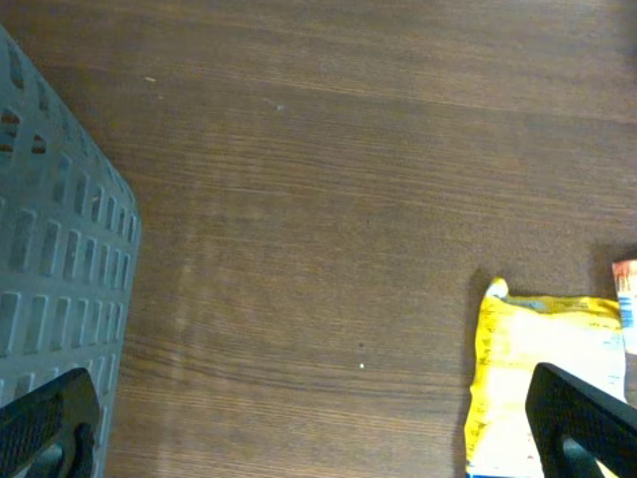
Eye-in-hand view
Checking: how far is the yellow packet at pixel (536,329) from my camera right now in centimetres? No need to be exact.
34 cm

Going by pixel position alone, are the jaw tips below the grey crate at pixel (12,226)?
yes

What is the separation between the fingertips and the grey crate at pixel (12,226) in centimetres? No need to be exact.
17 cm

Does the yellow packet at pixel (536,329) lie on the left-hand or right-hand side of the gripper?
right

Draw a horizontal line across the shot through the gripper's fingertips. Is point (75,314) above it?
yes

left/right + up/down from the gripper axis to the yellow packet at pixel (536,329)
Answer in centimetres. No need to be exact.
right 18 cm / down 14 cm

